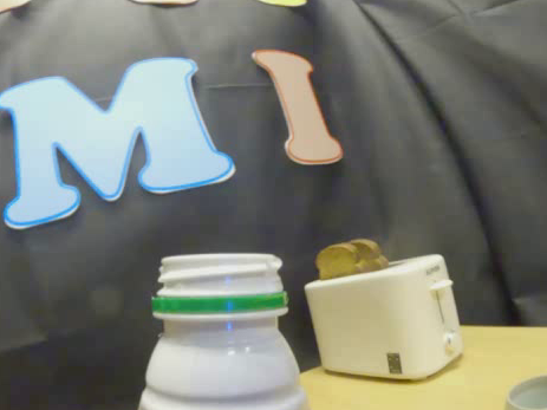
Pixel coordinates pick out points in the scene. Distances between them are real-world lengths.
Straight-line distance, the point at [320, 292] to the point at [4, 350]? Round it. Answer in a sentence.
The point at [4, 350] lies at a distance from the point at [320, 292] of about 51 cm.

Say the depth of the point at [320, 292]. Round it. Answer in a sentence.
In camera coordinates, the point at [320, 292] has a depth of 59 cm.

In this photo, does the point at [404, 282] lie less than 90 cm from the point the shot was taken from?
Yes.

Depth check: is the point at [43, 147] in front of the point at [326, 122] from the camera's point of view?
Yes.

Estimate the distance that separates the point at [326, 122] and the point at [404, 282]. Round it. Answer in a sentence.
From the point at [326, 122] to the point at [404, 282] it is 51 cm.

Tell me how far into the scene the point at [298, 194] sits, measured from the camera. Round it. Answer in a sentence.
The camera is separated from the point at [298, 194] by 73 cm.

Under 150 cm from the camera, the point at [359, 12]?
Yes.

